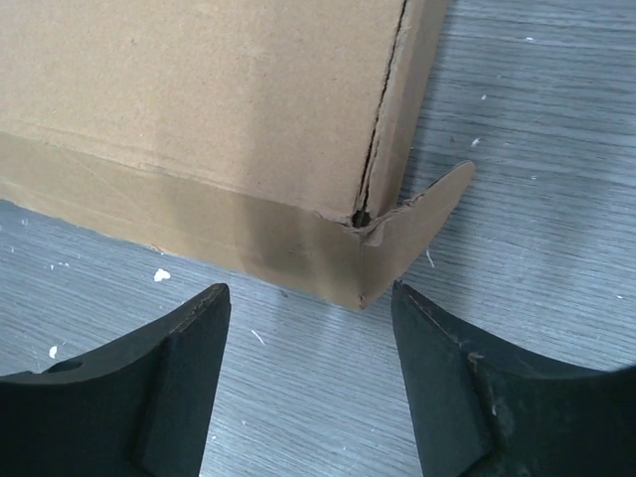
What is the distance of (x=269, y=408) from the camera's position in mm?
205

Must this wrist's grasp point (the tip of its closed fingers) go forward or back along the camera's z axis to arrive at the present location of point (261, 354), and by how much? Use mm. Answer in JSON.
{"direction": "forward", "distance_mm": 52}

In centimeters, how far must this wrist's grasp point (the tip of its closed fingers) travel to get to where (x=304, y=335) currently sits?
5.1

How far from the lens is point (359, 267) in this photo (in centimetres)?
11.8

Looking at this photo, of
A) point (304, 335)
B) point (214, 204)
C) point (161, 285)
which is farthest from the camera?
point (161, 285)

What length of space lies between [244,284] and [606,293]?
157 mm

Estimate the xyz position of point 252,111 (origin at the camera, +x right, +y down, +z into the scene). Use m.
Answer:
(-0.017, -0.038, 0.113)

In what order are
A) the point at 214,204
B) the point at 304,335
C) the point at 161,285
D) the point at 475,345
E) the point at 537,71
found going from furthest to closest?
the point at 161,285 → the point at 304,335 → the point at 537,71 → the point at 214,204 → the point at 475,345

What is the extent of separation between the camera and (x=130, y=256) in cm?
22.0

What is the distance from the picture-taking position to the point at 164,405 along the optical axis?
0.086 meters

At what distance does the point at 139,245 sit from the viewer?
21.7 centimetres

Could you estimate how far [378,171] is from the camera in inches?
4.15

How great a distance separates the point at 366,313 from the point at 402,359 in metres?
0.051

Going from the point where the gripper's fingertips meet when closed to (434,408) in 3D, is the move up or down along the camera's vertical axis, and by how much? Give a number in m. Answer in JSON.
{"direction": "down", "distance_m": 0.024}

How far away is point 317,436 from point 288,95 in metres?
0.166

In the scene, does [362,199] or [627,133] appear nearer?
[362,199]

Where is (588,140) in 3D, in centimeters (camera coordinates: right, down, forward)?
(10.4, -3.8, 14.5)

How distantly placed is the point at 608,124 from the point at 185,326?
6.37 inches

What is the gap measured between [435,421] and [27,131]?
16.8 centimetres

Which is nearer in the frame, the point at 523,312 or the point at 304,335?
the point at 523,312

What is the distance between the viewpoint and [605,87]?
0.141 metres

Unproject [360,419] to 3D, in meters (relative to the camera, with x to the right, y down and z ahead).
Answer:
(0.023, 0.086, 0.190)

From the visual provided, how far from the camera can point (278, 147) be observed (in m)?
0.111

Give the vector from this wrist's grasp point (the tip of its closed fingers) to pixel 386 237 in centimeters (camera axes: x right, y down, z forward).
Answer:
(2.4, -2.0, -3.3)

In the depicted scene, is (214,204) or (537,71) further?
(537,71)

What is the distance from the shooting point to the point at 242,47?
4.46 inches

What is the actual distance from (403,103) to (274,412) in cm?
16.6
